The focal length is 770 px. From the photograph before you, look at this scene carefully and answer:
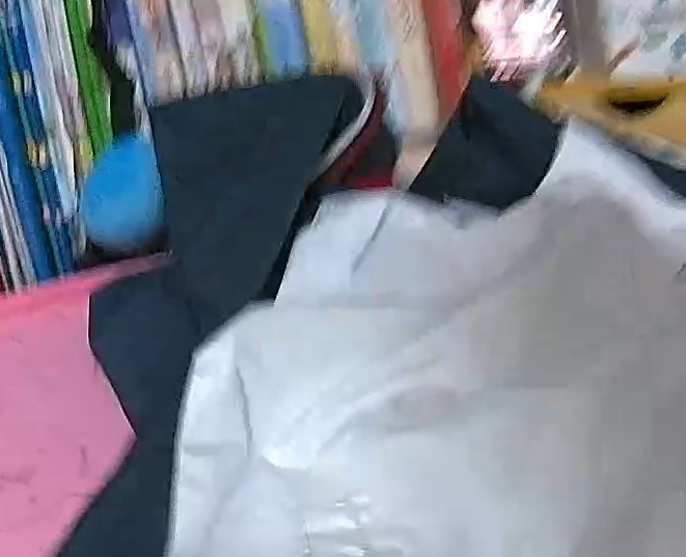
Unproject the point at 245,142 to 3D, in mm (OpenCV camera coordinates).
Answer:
(-49, -71, 400)

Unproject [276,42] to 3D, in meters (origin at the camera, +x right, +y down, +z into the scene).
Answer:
(-0.046, -0.178, 0.563)

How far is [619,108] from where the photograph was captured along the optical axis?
571 millimetres

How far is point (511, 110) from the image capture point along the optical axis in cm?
50.4

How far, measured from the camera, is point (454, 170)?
1.685ft

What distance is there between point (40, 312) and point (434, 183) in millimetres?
272

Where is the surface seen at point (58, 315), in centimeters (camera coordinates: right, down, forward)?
(-18.1, 2.0, 47.7)

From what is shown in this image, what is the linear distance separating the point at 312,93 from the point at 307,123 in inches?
1.42

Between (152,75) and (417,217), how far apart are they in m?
0.239

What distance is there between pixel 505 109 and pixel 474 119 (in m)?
0.023

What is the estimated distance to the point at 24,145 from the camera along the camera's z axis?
1.639ft

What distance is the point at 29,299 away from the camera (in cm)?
49.3

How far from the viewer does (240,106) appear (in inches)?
16.88

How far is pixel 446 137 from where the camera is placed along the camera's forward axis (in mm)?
533

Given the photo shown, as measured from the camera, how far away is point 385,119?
54.8cm

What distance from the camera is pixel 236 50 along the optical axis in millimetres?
547
